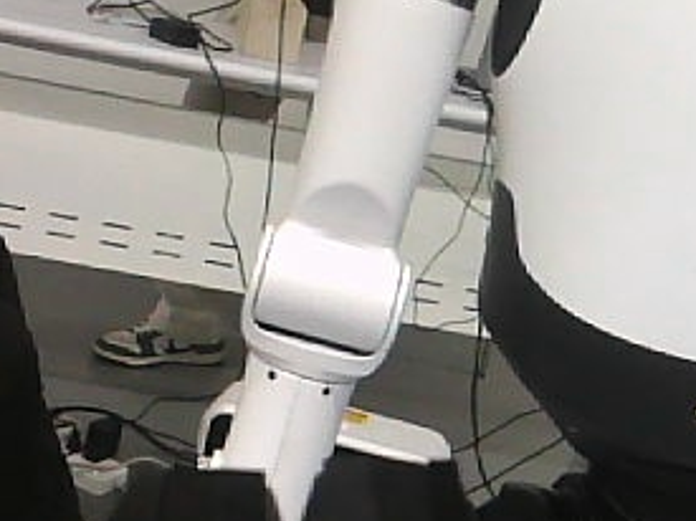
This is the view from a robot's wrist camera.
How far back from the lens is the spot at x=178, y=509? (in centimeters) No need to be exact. 11 centimeters
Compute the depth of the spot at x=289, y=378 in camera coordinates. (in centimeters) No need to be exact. 77 centimeters
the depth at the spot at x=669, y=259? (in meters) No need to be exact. 0.68 meters
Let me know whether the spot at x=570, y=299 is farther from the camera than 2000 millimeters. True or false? False
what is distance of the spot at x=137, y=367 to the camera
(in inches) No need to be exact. 112 inches
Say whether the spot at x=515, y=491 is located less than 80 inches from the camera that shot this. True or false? True
